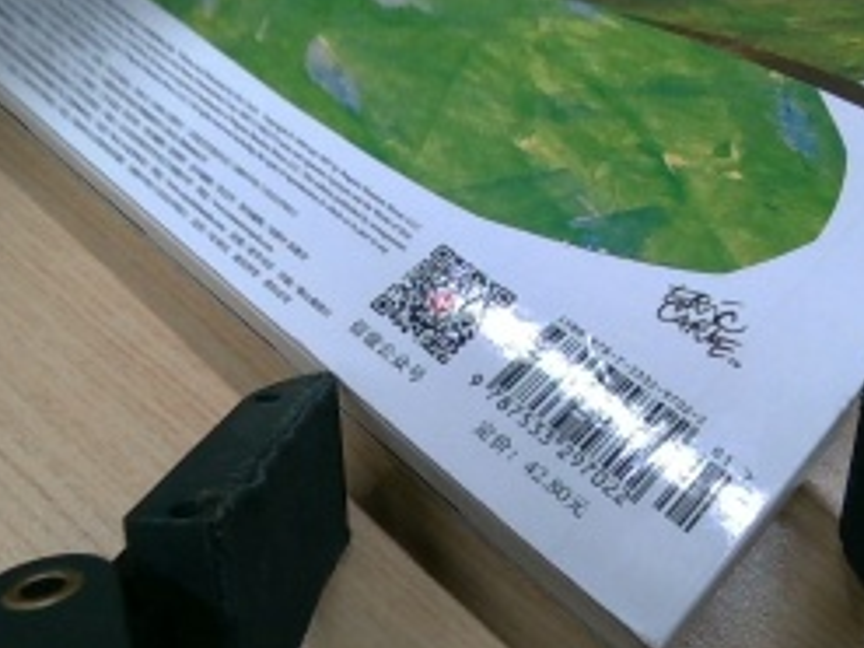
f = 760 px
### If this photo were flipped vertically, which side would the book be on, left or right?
Right

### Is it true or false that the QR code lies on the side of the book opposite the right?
True

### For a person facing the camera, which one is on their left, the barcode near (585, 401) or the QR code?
The barcode

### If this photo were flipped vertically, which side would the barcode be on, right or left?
Right

